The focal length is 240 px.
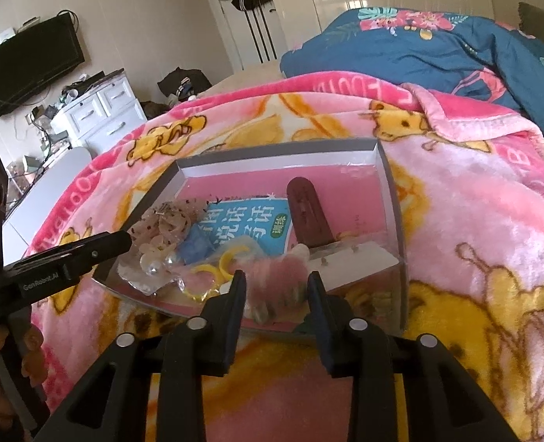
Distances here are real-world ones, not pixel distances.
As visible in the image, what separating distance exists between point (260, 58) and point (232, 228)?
10.963ft

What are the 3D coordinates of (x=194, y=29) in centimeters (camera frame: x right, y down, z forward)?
(-92.9, -225.8, 206.2)

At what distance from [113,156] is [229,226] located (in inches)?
18.91

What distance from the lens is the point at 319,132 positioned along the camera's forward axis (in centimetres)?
37.1

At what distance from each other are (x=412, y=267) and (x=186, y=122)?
58.4 cm

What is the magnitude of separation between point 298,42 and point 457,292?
266.7 centimetres

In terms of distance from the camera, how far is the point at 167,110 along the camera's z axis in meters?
1.538

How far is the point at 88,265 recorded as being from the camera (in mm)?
131

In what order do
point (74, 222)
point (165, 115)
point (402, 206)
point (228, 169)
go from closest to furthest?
point (402, 206) → point (228, 169) → point (74, 222) → point (165, 115)

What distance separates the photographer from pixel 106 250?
0.149 metres

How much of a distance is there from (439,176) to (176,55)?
2674 mm

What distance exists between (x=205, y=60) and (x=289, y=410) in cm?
317.1

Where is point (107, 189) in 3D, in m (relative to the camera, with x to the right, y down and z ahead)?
(-0.372, -0.069, 0.445)

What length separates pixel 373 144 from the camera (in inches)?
10.38

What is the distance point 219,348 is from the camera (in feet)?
0.226

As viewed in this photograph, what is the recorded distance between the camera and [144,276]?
0.721ft

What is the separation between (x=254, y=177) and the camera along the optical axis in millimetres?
323

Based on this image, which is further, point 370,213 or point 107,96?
point 107,96

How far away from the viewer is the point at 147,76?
1674 mm

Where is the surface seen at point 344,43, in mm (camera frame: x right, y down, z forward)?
(161, -397, 410)

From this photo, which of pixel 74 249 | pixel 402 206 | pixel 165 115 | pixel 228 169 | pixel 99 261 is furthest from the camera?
pixel 165 115

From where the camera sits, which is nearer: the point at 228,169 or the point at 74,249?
the point at 74,249

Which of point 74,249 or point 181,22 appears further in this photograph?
point 181,22
